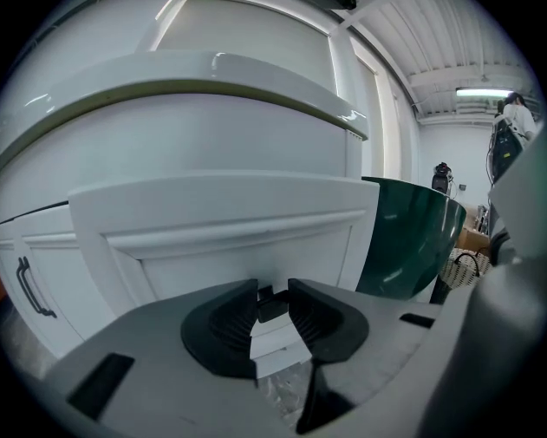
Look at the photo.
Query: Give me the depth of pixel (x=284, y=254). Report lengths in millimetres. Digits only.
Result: 104
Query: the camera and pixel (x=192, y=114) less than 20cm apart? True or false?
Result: true
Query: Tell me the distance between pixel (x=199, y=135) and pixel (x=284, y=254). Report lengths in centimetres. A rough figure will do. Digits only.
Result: 13
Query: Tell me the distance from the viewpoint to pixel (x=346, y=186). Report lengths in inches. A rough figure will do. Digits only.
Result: 4
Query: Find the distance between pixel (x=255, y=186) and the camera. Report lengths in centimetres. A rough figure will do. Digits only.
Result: 8
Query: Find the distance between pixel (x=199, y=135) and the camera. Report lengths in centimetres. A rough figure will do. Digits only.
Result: 10
